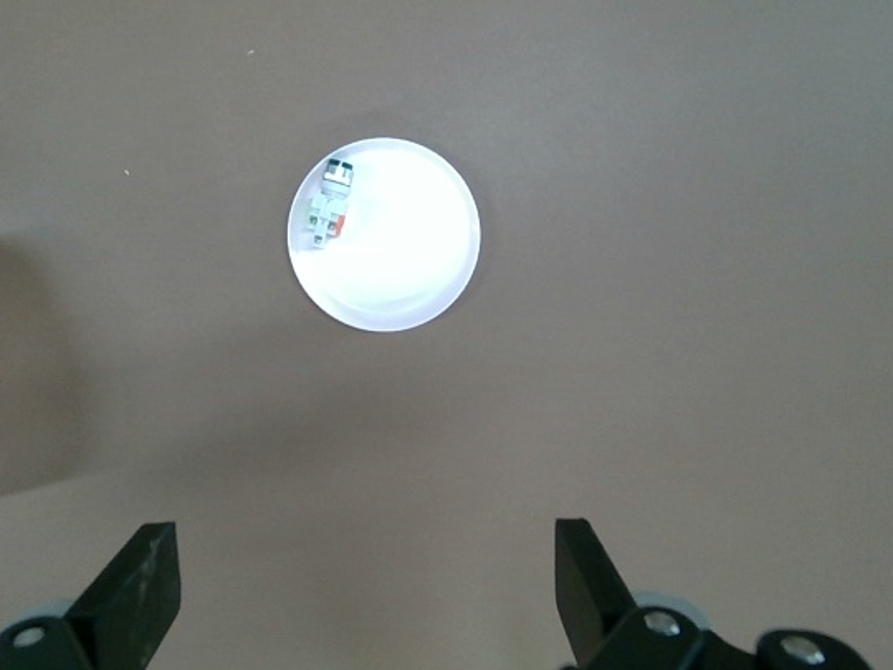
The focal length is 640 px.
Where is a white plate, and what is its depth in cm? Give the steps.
Pixel: (402, 257)
Endpoints: (288, 234), (480, 234)
Span in the image = 480 - 288 = 192 px
Physical span ≈ 18.3 cm
Depth = focal length × physical span / span in the image = 640 × 18.3 / 192 = 61.0 cm
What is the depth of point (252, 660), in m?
0.687
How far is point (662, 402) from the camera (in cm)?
65.2
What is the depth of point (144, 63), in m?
0.606
